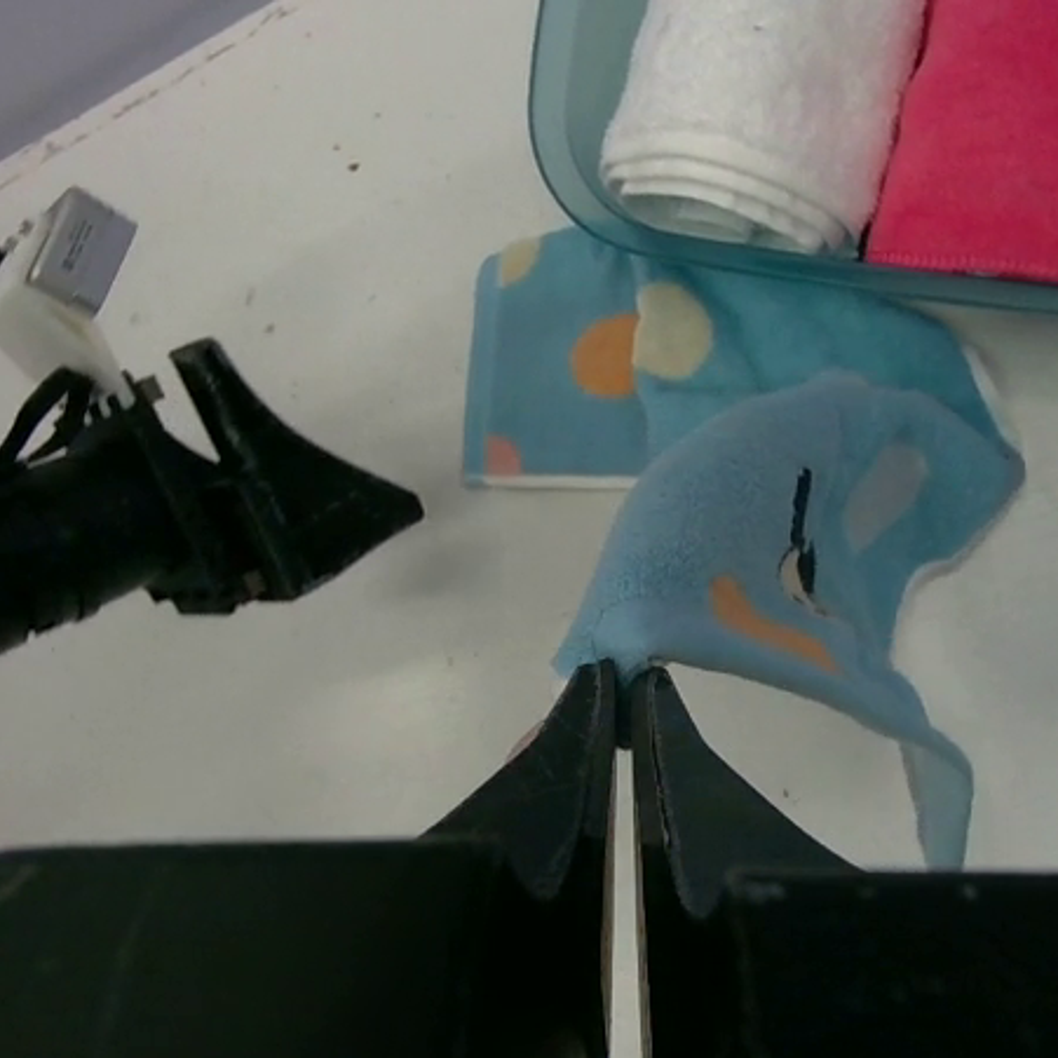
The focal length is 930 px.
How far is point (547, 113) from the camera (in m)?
0.406
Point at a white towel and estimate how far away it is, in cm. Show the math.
Pixel: (751, 127)
Endpoints: (625, 93), (892, 130)
Apparent size = √((892 − 625)² + (130 − 93)²) = 270 px
Actual size ≈ 10.8 cm
Depth = focal length × actual size ÷ apparent size = 930 × 10.8 ÷ 270 = 37.2 cm
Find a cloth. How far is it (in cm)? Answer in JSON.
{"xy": [1019, 177], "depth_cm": 33.5}
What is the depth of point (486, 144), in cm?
50.7
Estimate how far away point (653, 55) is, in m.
0.365
